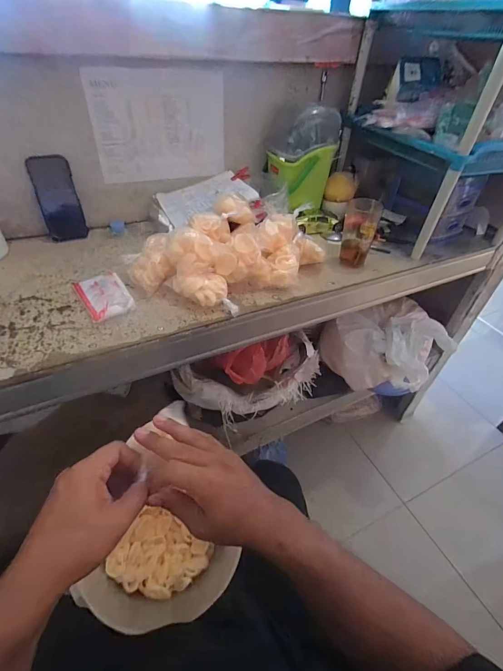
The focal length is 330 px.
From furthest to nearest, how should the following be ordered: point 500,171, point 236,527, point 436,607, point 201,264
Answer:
point 436,607 → point 500,171 → point 201,264 → point 236,527

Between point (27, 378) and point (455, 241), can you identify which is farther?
point (455, 241)

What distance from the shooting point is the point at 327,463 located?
1.254m

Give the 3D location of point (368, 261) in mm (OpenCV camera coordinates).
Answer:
(255, -162, 723)

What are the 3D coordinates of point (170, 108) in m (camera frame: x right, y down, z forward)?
(-0.176, -0.495, 0.722)

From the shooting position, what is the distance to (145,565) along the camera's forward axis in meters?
0.578

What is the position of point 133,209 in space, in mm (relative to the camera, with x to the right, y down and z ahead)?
(-283, -302, 792)

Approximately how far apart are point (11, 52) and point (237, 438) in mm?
879

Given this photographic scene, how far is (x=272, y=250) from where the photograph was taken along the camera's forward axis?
2.093 feet

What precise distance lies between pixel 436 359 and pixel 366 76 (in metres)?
0.856

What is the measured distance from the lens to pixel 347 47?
30.16 inches

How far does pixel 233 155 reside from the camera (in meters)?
0.832

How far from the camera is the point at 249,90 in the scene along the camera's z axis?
771 millimetres

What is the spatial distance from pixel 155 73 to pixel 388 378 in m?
0.892

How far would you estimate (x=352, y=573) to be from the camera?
1.042 ft

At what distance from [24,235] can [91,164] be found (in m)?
0.209

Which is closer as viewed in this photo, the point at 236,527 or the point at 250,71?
the point at 236,527

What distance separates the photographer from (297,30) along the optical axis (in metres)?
0.724

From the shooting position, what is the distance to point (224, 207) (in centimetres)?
64.4

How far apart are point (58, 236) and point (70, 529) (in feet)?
2.151

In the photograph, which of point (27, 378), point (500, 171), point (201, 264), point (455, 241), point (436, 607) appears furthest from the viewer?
point (436, 607)

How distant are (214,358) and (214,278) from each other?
232 mm

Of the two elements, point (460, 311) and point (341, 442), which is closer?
point (460, 311)
